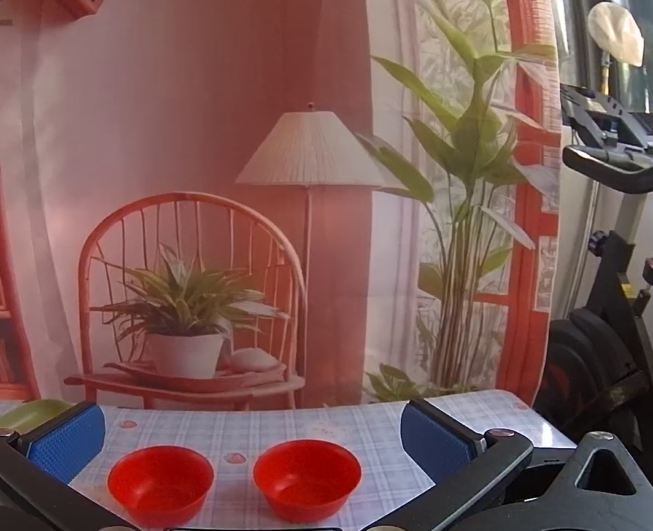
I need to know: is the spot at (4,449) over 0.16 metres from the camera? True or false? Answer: False.
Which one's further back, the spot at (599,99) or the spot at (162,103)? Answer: The spot at (599,99).
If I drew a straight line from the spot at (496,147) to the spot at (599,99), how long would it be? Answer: 0.363 metres.
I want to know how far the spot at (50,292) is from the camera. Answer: 0.751 metres.
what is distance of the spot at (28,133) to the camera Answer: 0.672 metres.
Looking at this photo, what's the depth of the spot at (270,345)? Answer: 0.841 metres.
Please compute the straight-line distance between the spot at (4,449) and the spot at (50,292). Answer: 0.816 metres.
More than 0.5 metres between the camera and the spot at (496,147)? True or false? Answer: True.
